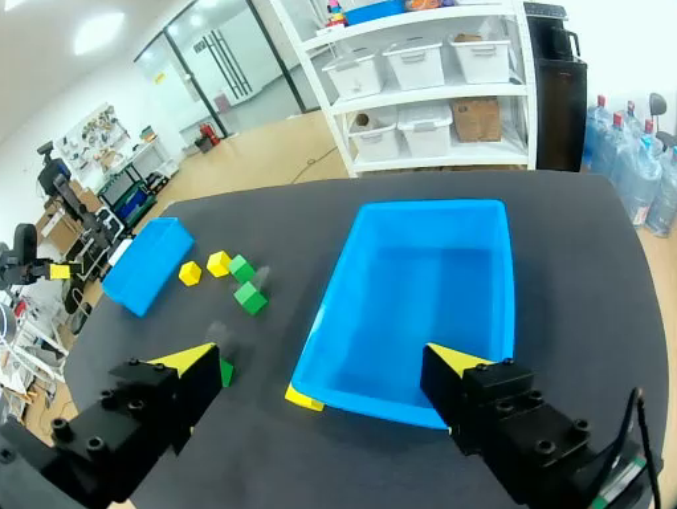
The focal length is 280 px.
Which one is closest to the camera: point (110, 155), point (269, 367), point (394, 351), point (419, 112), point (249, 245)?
point (394, 351)

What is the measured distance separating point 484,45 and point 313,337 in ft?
4.483

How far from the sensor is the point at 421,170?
62.84 inches

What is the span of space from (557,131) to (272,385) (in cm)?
172.8

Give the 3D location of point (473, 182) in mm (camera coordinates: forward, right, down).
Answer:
(401, 216, -115)

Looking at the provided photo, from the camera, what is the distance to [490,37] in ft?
3.463

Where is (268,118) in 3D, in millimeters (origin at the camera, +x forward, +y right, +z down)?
(3546, -984, -1922)

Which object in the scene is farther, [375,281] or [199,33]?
[199,33]

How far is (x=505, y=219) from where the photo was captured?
0.801 feet

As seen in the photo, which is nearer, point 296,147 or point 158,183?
point 296,147

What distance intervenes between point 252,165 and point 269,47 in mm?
1582

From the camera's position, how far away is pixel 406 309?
300mm

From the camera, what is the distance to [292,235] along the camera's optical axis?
47.2 centimetres

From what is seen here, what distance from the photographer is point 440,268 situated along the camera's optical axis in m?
0.318

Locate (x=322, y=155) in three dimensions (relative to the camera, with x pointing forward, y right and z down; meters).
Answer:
(2.281, -0.133, -0.840)

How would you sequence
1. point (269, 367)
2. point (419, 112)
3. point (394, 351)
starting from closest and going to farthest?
point (394, 351)
point (269, 367)
point (419, 112)

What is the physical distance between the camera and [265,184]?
90.75 inches

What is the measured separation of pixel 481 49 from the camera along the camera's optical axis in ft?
2.921

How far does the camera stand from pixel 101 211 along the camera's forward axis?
2541 mm

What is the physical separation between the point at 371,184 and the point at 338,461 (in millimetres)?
426

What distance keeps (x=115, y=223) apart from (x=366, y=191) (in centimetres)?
369.7

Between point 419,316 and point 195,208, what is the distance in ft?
2.218

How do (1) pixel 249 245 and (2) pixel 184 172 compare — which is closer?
(1) pixel 249 245
